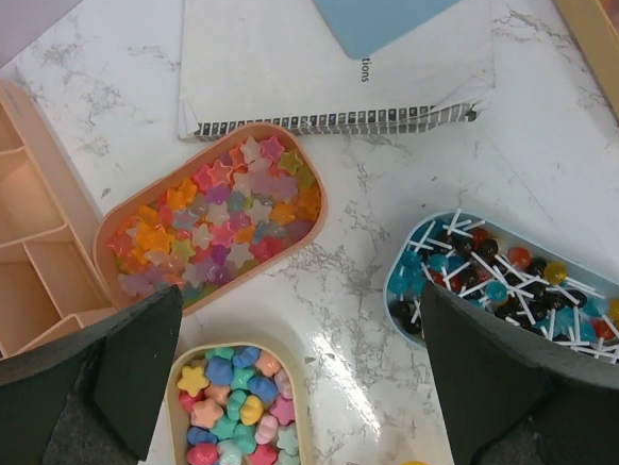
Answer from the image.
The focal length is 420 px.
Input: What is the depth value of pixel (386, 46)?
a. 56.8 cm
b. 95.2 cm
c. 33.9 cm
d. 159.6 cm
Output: c.
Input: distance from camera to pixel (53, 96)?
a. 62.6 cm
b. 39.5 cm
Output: b.
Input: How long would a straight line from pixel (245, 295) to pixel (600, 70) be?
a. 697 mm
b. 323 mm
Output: b.
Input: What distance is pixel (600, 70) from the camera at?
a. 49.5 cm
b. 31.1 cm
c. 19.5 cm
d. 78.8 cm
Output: b.
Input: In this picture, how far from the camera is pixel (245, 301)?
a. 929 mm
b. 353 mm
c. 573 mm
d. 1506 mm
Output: b.
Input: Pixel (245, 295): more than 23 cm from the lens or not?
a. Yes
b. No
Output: a.
